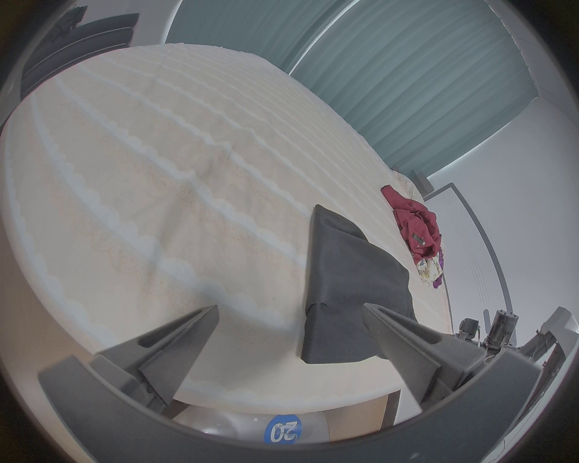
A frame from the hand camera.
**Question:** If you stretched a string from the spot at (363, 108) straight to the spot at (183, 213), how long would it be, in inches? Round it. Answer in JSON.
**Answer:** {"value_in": 67}

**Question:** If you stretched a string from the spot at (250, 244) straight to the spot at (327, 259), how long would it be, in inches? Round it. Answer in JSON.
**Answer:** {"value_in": 4}

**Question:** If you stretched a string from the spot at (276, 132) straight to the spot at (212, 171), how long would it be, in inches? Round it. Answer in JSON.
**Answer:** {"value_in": 8}

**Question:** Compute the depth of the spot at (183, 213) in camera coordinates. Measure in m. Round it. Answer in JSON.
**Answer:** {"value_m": 0.13}

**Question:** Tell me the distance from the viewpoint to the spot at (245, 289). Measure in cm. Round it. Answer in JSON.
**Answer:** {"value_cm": 13}

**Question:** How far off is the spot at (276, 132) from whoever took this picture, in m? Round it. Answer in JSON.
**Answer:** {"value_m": 0.29}

